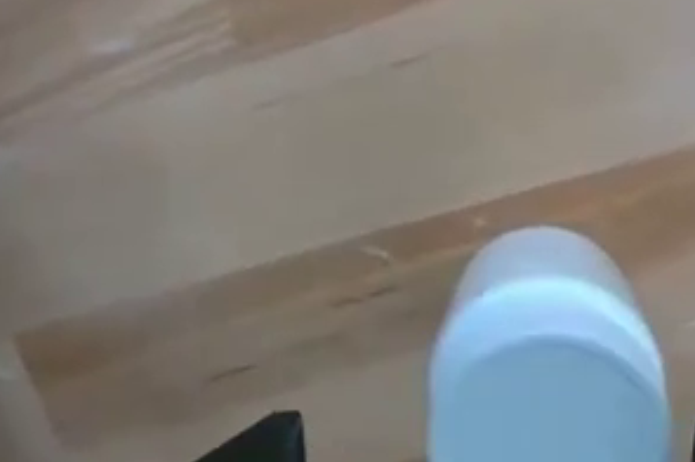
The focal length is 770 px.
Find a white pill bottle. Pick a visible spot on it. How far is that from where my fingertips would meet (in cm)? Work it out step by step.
Where the fingertips would meet: at (503, 447), depth ≈ 11.0 cm
White pill bottle: at (550, 423), depth ≈ 11.4 cm
Forward = object depth − fingertip depth = 11.4 − 11.0 = 0.4 cm
Right of the fingertips ≈ 0.7 cm
Down from the fingertips ≈ -0.3 cm
Straight-line distance = √(forward² + right² + down²) = √(0.4² + 0.7² + (-0.3)²) = 0.9 cm
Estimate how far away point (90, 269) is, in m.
0.219
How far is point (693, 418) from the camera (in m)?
0.217
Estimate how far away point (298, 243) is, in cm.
21.0
